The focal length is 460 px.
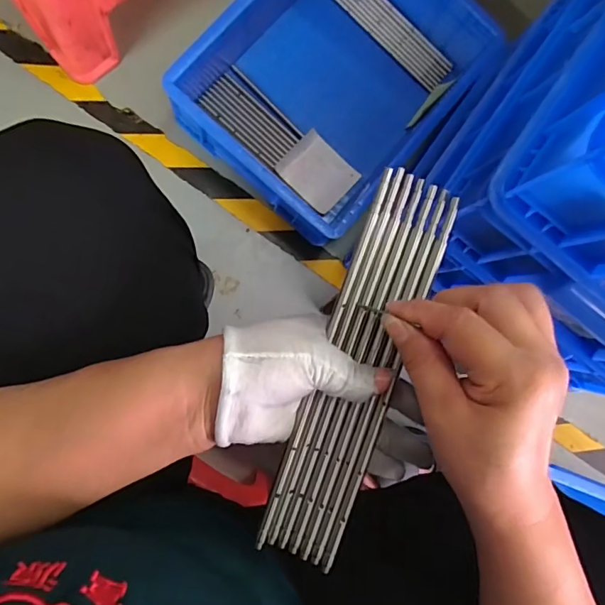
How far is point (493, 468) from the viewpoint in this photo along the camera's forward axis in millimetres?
221

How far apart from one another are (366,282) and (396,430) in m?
0.10

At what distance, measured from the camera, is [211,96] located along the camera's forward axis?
2.212 feet

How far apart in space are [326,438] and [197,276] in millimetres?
149

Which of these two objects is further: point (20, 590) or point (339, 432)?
point (339, 432)

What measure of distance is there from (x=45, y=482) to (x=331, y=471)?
0.539 feet

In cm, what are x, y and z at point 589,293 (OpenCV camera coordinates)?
(20.5, -0.6, 32.6)

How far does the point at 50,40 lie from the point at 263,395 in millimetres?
603

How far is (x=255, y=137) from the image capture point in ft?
2.25

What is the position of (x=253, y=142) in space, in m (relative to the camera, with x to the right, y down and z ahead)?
(-0.073, -0.241, 0.686)

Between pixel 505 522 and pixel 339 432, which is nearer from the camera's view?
pixel 505 522

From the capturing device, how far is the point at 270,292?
27.93 inches

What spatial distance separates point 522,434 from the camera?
0.22m

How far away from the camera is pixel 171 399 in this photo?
248 mm

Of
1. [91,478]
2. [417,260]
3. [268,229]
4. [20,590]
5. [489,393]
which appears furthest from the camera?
[268,229]

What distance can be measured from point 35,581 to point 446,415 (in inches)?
7.52

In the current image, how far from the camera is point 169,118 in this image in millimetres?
676

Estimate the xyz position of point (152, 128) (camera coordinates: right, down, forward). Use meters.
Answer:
(-0.223, -0.258, 0.676)

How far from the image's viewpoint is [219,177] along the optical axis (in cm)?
69.2

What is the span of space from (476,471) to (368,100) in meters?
0.65

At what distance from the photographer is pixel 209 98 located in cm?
67.3

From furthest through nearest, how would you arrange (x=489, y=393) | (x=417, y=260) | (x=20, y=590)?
1. (x=417, y=260)
2. (x=489, y=393)
3. (x=20, y=590)

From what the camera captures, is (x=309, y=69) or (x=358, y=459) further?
(x=309, y=69)
